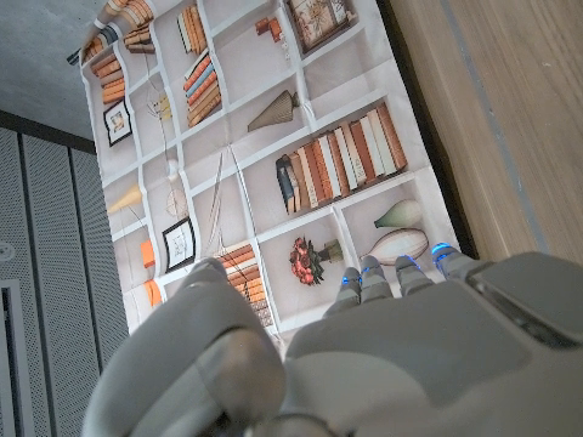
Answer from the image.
Pixel column 40, row 37 — depth, in cm?
104
please estimate depth for pixel column 52, row 89
Answer in cm.
124
Find the distance between pixel column 542, row 174 and the camera. Answer in cm.
22
Distance of pixel column 204, row 214 from the lens, in cm?
67
Is it pixel column 202, row 75 or pixel column 425, row 101 that's closer to the camera?
pixel column 425, row 101
Depth reading at pixel column 95, row 358, in cm?
123
Next, the distance between pixel column 202, row 75 and pixel column 425, row 101. Answer in cm.
55
